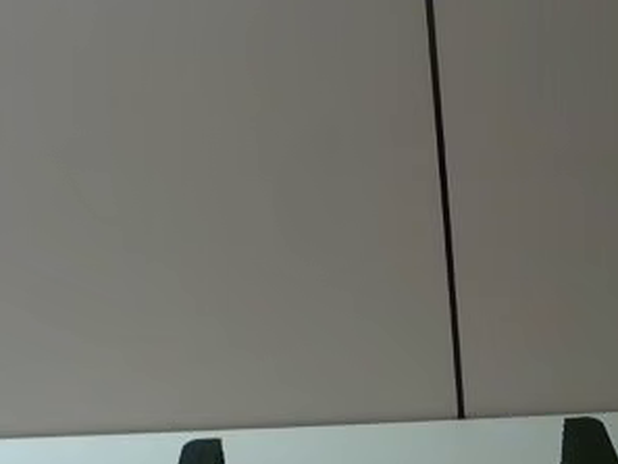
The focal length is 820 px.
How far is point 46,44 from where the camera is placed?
482 millimetres

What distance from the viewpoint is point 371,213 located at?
0.496m

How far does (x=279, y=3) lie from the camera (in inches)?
17.74

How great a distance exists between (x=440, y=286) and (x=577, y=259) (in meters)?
0.086

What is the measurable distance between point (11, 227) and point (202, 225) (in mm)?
126

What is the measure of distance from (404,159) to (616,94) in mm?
125

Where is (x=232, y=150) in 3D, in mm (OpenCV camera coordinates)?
(-45, -49, 493)

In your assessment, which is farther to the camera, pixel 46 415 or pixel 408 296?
pixel 46 415

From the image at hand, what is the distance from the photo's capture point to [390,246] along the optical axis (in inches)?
19.82

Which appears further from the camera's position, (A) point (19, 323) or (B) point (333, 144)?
(A) point (19, 323)

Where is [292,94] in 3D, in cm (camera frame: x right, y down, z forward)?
(-0.9, -7.9, 47.2)

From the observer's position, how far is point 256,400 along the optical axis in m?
0.568

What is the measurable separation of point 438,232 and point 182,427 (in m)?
0.235

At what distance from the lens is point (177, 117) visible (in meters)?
0.489

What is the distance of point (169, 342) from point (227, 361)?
41 mm

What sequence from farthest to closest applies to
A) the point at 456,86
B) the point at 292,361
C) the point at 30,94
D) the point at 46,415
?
the point at 46,415
the point at 292,361
the point at 30,94
the point at 456,86

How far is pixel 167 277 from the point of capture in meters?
0.537

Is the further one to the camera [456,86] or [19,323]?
[19,323]

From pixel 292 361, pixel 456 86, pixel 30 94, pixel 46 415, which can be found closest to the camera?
pixel 456 86

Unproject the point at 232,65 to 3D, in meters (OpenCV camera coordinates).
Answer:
(-0.043, -0.095, 0.470)

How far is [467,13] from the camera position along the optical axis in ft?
1.432

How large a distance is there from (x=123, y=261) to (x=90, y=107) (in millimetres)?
102

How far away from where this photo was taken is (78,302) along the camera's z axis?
21.89 inches
